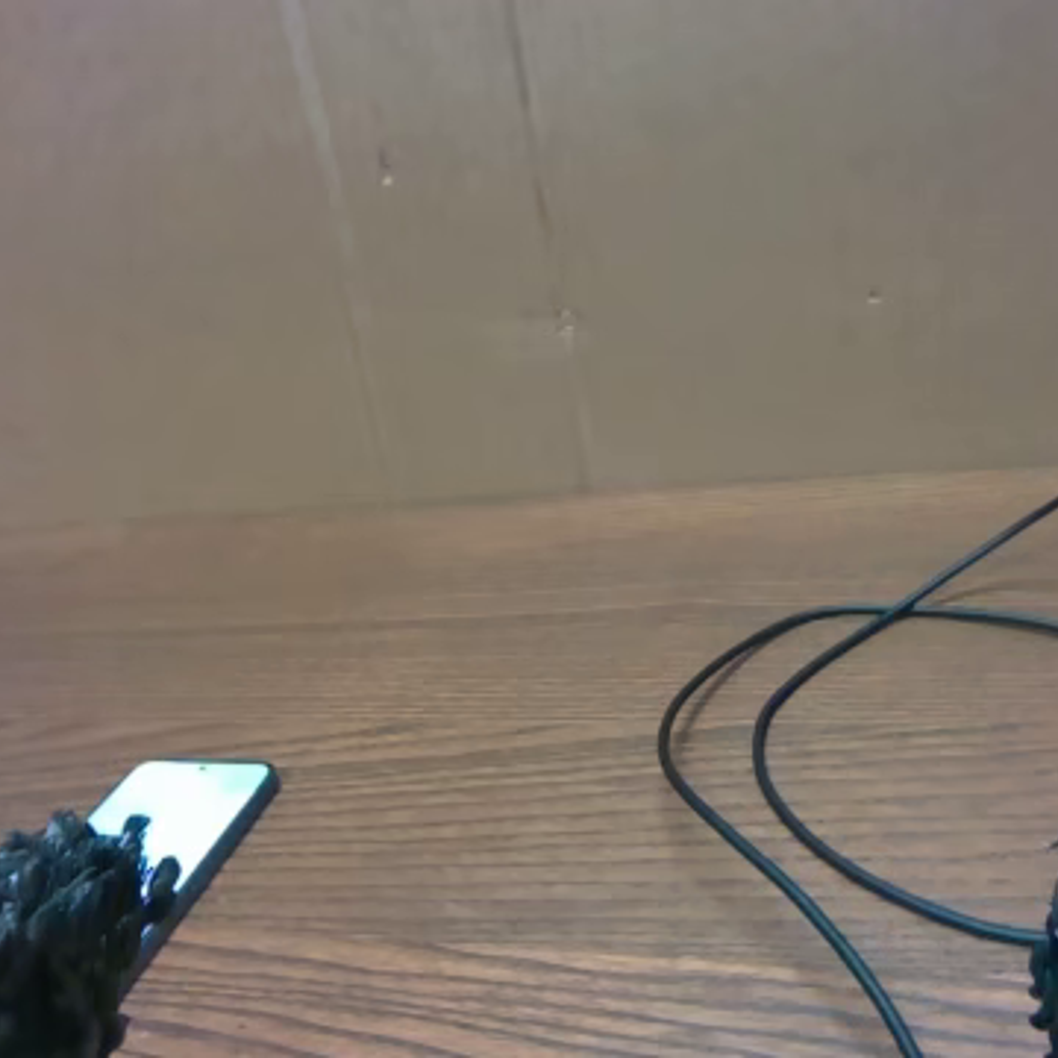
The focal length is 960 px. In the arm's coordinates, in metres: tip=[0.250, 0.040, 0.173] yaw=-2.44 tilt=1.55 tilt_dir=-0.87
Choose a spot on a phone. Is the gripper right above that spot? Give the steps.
Phone: at (204, 797)
Where the gripper would land: below the picture
Gap right in the picture ≈ -0.201 m
Gap up in the picture ≈ 0.243 m
Picture right, in the arm's axes = (cos(yaw), sin(yaw)) = (cos(-2.44), sin(-2.44)) = (-0.764, -0.645)
Picture up, in the arm's axes = (-sin(yaw), cos(yaw)) = (0.645, -0.764)
Move = gap right * picture right + gap up * picture up = -0.201 * (-0.764, -0.645) + 0.243 * (0.645, -0.764) = (0.310, -0.056) m
Target = tip + move = (0.250, 0.040) + (0.310, -0.056) = (0.560, -0.016) m
Length of the move = sqrt(0.310^2 + (-0.056)^2) = 0.315 m
Lined up (within 0.02 m)? 0.315 >= 0.02, so no
